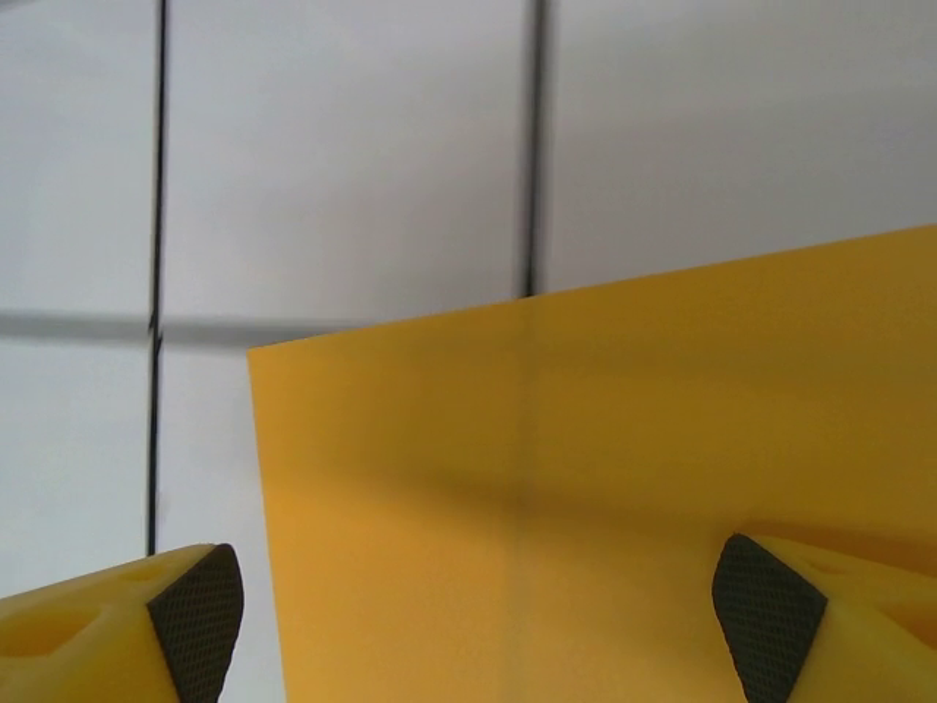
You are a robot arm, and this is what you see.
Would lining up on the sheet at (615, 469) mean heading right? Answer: yes
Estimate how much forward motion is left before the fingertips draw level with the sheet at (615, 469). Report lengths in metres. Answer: 0.013 metres
